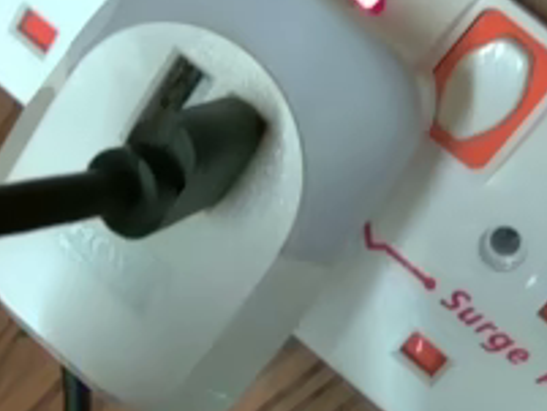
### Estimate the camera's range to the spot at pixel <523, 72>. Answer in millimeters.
134 millimeters

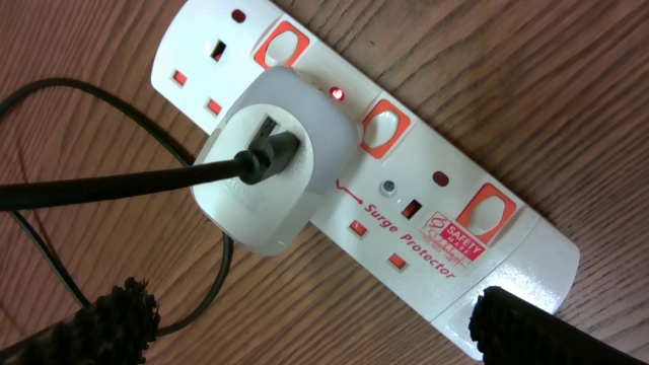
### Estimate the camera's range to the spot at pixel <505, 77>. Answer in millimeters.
140 millimeters

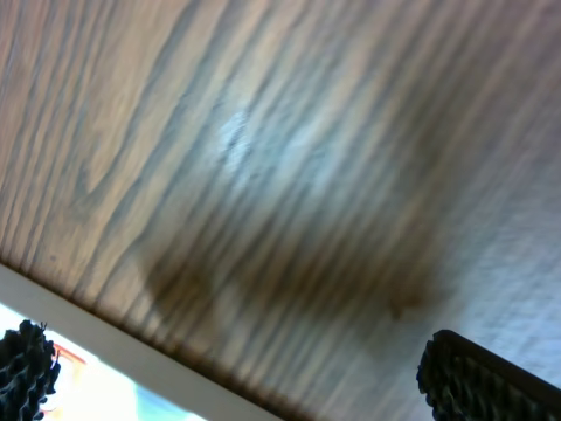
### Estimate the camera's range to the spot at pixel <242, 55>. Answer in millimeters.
111 millimeters

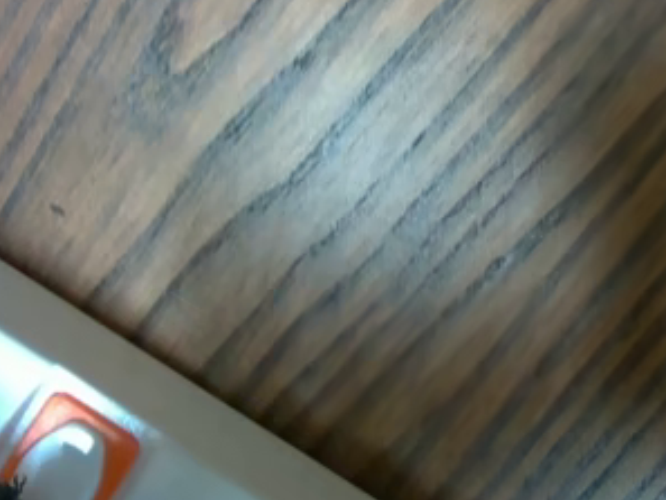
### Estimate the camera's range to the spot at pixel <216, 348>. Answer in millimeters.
125 millimeters

